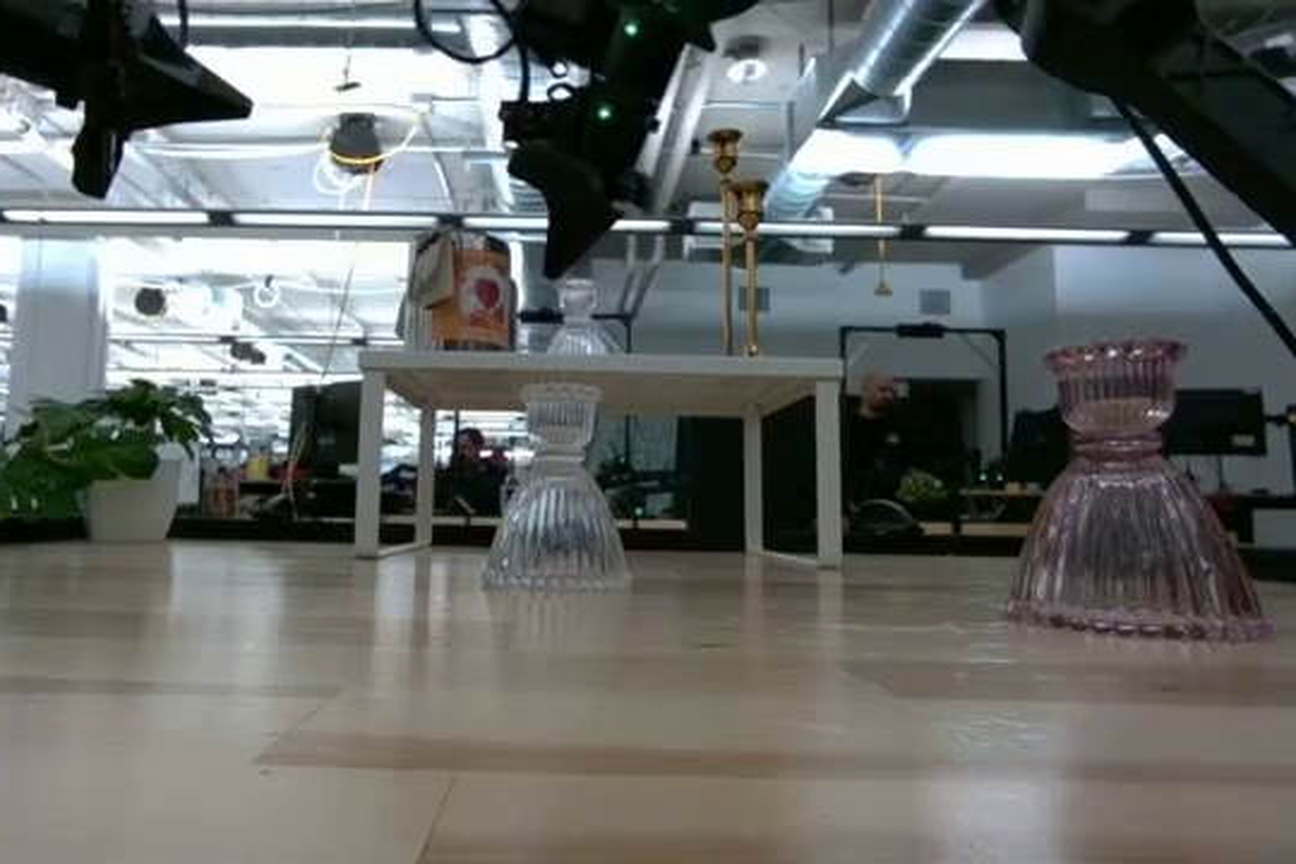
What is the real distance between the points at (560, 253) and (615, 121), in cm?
11.0
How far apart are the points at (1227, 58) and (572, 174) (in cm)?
36.4
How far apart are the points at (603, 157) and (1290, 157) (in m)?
0.392
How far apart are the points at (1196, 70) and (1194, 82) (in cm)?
0.7
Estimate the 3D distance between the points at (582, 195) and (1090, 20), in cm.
30.2
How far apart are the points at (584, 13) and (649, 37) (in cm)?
5.8
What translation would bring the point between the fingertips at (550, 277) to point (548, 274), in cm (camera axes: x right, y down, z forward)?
-0.2, -0.1, -0.5
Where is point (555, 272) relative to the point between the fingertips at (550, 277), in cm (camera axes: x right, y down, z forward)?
0.4, -0.2, -1.0
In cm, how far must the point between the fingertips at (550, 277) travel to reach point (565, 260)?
2.5
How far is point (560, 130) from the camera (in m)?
0.592
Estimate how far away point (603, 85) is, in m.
0.574
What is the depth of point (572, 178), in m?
0.533
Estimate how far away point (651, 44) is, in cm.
55.7
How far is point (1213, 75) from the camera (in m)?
0.417
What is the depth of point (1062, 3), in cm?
43.8
